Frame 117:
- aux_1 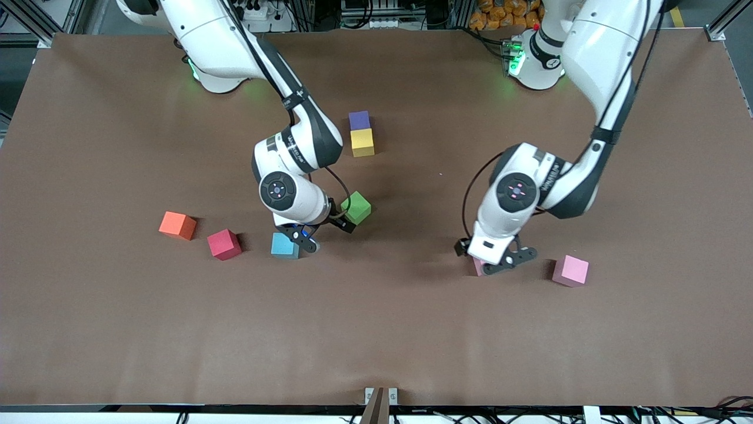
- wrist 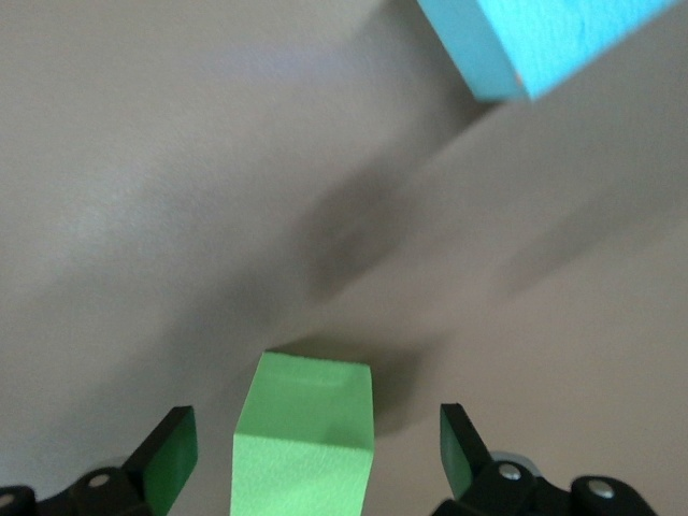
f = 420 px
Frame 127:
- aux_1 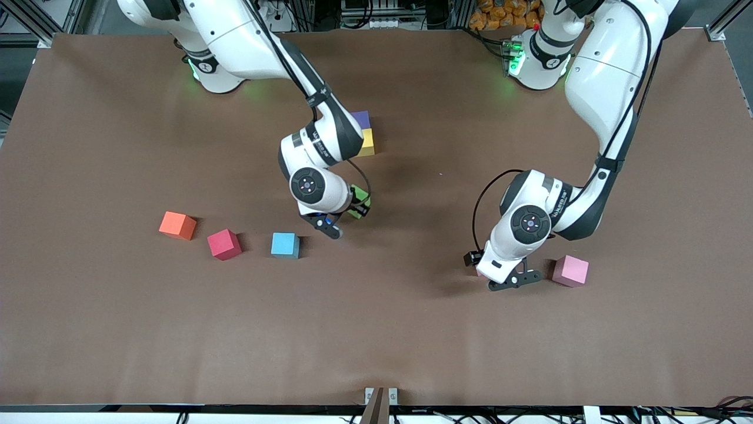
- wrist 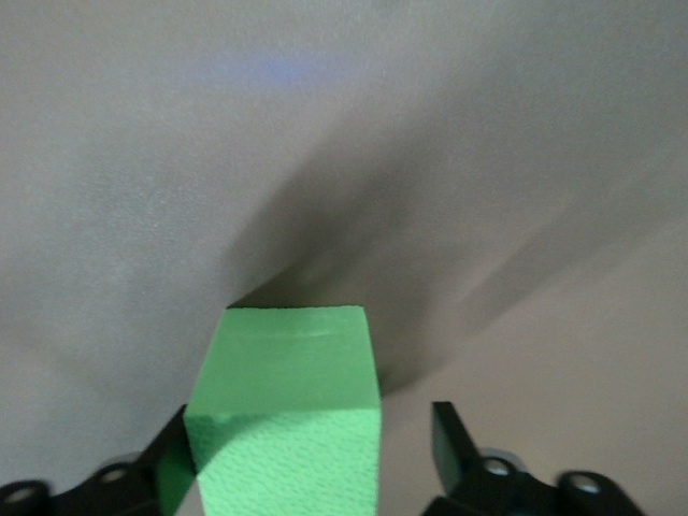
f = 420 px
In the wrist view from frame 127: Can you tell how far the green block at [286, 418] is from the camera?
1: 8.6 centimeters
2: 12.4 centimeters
2
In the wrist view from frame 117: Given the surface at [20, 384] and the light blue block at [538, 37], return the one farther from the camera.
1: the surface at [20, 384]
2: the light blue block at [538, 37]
1
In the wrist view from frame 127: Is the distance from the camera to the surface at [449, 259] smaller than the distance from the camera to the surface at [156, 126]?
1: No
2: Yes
1
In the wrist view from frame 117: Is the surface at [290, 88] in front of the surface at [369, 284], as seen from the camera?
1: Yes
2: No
1
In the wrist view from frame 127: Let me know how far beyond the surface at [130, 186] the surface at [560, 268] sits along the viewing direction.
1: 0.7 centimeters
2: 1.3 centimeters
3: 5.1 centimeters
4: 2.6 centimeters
4
